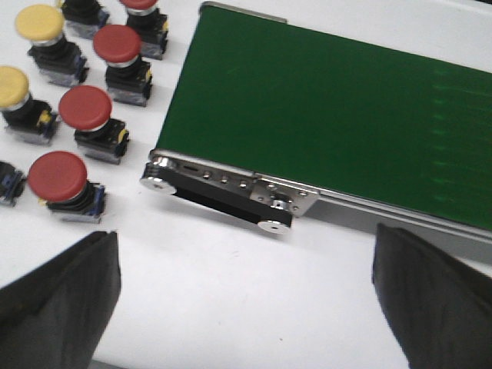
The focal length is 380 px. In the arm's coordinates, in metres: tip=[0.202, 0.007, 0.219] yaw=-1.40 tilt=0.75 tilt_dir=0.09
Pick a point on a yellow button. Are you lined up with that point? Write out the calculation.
Yellow button: at (38, 22)
Going straight down, the gripper lands at: (216, 307)
Error right in the picture ≈ -0.159 m
Error up in the picture ≈ 0.211 m
Picture right, in the arm's axes = (cos(yaw), sin(yaw)) = (cos(-1.40), sin(-1.40)) = (0.170, -0.985)
Picture up, in the arm's axes = (-sin(yaw), cos(yaw)) = (0.985, 0.170)
Move = error right × picture right + error up × picture up = -0.159 × (0.170, -0.985) + 0.211 × (0.985, 0.170) = (0.181, 0.192) m
New position = tip + move = (0.202, 0.007) + (0.181, 0.192) = (0.383, 0.199) m
Length of the move = √(0.181² + 0.192²) = 0.264 m
Lined up (within 0.02 m)? 0.264 ≥ 0.02, so no
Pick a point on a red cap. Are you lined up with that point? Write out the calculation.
Red cap: at (57, 177)
Going straight down, the gripper lands at: (216, 307)
Error right in the picture ≈ -0.118 m
Error up in the picture ≈ 0.079 m
Picture right, in the arm's axes = (cos(yaw), sin(yaw)) = (cos(-1.40), sin(-1.40)) = (0.170, -0.985)
Picture up, in the arm's axes = (-sin(yaw), cos(yaw)) = (0.985, 0.170)
Move = error right × picture right + error up × picture up = -0.118 × (0.170, -0.985) + 0.079 × (0.985, 0.170) = (0.058, 0.130) m
New position = tip + move = (0.202, 0.007) + (0.058, 0.130) = (0.260, 0.137) m
Length of the move = √(0.058² + 0.130²) = 0.142 m
Lined up (within 0.02 m)? 0.142 ≥ 0.02, so no
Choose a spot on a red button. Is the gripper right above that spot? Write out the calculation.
Red button: at (117, 42)
Going straight down, the gripper lands at: (216, 307)
Error right in the picture ≈ -0.095 m
Error up in the picture ≈ 0.199 m
Picture right, in the arm's axes = (cos(yaw), sin(yaw)) = (cos(-1.40), sin(-1.40)) = (0.170, -0.985)
Picture up, in the arm's axes = (-sin(yaw), cos(yaw)) = (0.985, 0.170)
Move = error right × picture right + error up × picture up = -0.095 × (0.170, -0.985) + 0.199 × (0.985, 0.170) = (0.180, 0.127) m
New position = tip + move = (0.202, 0.007) + (0.180, 0.127) = (0.382, 0.134) m
Length of the move = √(0.180² + 0.127²) = 0.220 m
Lined up (within 0.02 m)? 0.220 ≥ 0.02, so no
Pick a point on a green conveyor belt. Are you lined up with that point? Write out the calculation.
Green conveyor belt: at (324, 111)
Going straight down, the gripper lands at: (216, 307)
Error right in the picture ≈ 0.078 m
Error up in the picture ≈ 0.152 m
Picture right, in the arm's axes = (cos(yaw), sin(yaw)) = (cos(-1.40), sin(-1.40)) = (0.170, -0.985)
Picture up, in the arm's axes = (-sin(yaw), cos(yaw)) = (0.985, 0.170)
Move = error right × picture right + error up × picture up = 0.078 × (0.170, -0.985) + 0.152 × (0.985, 0.170) = (0.163, -0.051) m
New position = tip + move = (0.202, 0.007) + (0.163, -0.051) = (0.365, -0.044) m
Length of the move = √(0.163² + (-0.051)²) = 0.171 m
Lined up (within 0.02 m)? 0.171 ≥ 0.02, so no
